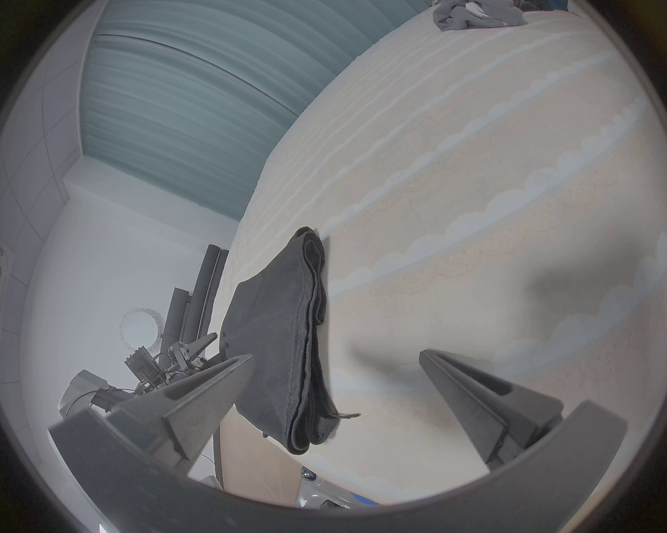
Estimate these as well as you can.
(1) depth of the point at 257,253
(A) 38.5 centimetres
(B) 19.4 centimetres
Solution: A
(2) depth of the point at 260,227
(A) 82.3 centimetres
(B) 45.8 centimetres
Solution: B
(3) depth of the point at 349,279
(A) 6.8 centimetres
(B) 14.9 centimetres
Solution: B
(4) depth of the point at 283,212
(A) 54.4 centimetres
(B) 34.7 centimetres
Solution: B
(5) depth of the point at 191,254
(A) 182.4 centimetres
(B) 110.7 centimetres
Solution: A
(6) depth of the point at 381,266
(A) 12.8 centimetres
(B) 2.9 centimetres
(C) 6.0 centimetres
(D) 27.0 centimetres
Solution: A
(7) What distance separates the point at 291,127 from the camera?
(A) 22.5 centimetres
(B) 37.0 centimetres
(C) 100.8 centimetres
(D) 61.1 centimetres
Solution: C
(8) What's the length of the vector from the point at 283,212 to the point at 257,253?
(A) 20.3 centimetres
(B) 11.2 centimetres
Solution: B
